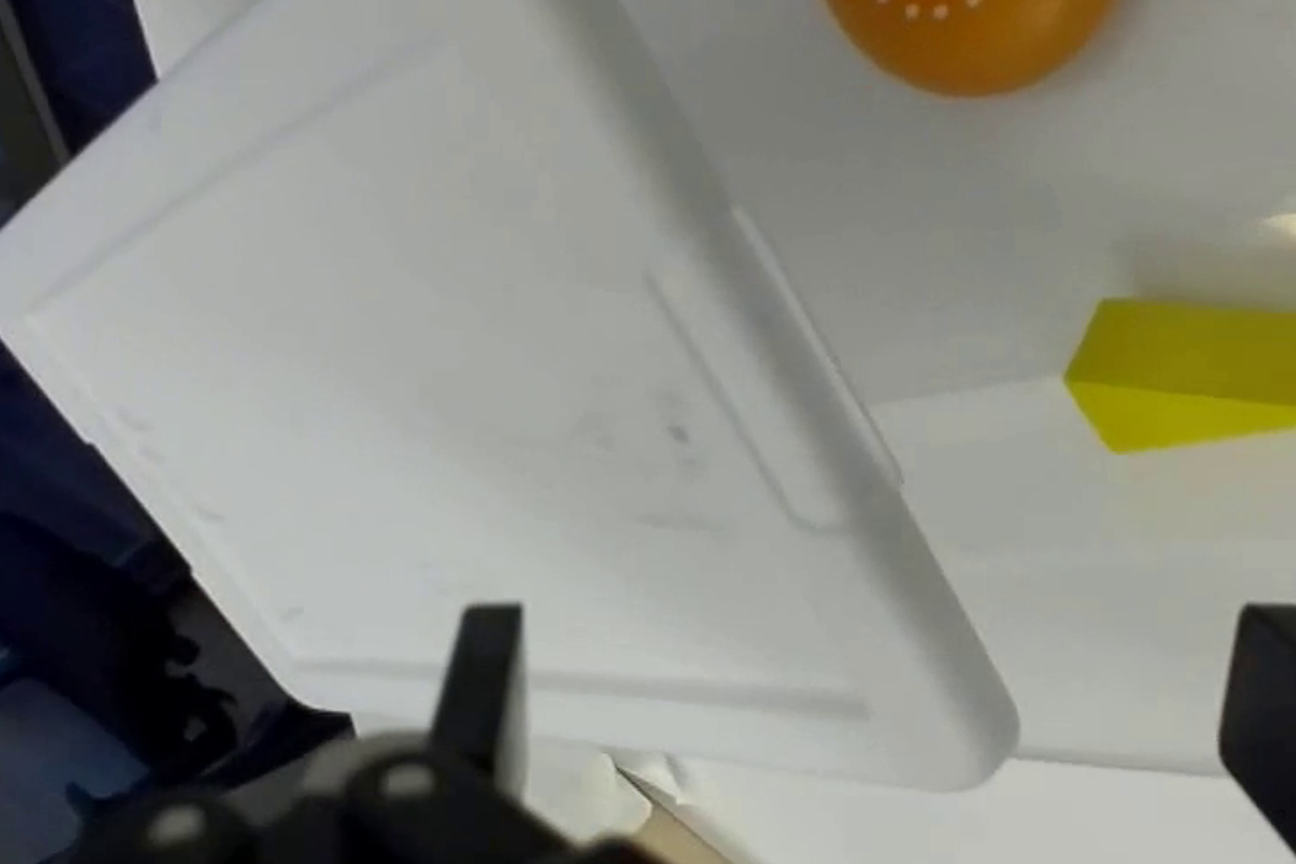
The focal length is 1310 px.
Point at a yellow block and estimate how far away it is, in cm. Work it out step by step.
Pixel: (1231, 370)
Endpoints: (1231, 440), (1237, 309)
Apparent size = sqrt((1237 - 1231)**2 + (440 - 309)**2) = 131 px
True size ~ 3.2 cm
Depth = focal length * true size / apparent size = 1310 * 3.2 / 131 = 32.0 cm
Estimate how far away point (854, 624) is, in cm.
27.3
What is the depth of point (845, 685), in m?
0.290
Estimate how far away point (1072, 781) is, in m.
0.462
